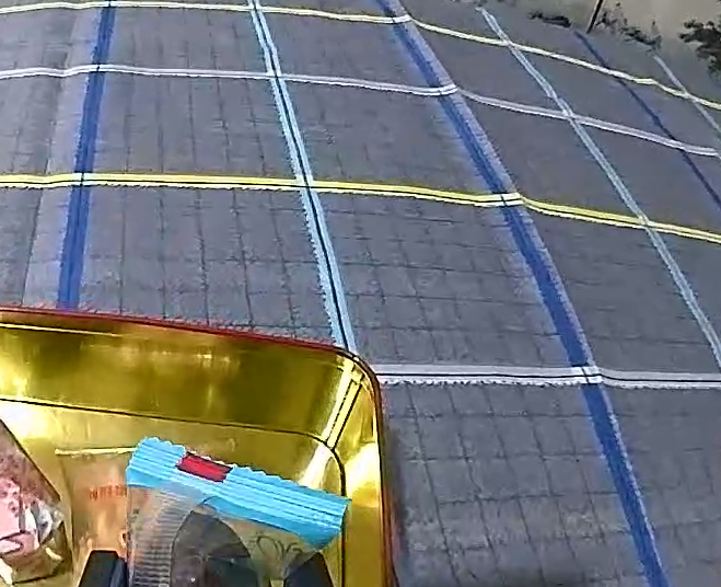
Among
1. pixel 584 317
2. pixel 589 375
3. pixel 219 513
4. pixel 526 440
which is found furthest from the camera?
pixel 584 317

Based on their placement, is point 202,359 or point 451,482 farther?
point 451,482

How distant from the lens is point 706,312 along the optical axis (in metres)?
0.337

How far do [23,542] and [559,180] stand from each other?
0.336 meters

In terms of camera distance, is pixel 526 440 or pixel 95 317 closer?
pixel 95 317

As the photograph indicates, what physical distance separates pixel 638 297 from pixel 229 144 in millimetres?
219

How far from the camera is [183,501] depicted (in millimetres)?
108

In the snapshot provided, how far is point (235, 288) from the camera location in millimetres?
260

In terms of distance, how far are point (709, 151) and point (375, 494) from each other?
0.471 m

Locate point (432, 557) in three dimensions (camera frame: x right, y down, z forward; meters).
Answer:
(0.025, 0.082, 0.203)

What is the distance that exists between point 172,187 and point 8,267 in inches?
3.31

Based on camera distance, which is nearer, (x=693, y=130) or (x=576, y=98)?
(x=576, y=98)

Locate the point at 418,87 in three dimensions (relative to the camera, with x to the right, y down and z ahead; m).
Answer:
(0.041, -0.131, 0.417)

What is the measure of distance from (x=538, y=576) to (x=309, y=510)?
0.131 m

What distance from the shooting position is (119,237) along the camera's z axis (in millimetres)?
265

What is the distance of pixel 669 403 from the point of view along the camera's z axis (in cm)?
28.1

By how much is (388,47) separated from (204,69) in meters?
0.141

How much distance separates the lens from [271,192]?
30.7 centimetres

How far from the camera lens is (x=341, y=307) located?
0.267 meters

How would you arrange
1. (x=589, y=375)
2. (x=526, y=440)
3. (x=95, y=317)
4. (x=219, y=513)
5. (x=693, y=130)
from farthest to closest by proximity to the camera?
(x=693, y=130)
(x=589, y=375)
(x=526, y=440)
(x=95, y=317)
(x=219, y=513)

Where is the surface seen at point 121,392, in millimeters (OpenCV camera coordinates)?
(-73, 30, 196)

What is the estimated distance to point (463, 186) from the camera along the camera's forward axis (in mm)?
348

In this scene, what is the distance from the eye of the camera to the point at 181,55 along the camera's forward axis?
1.264 ft
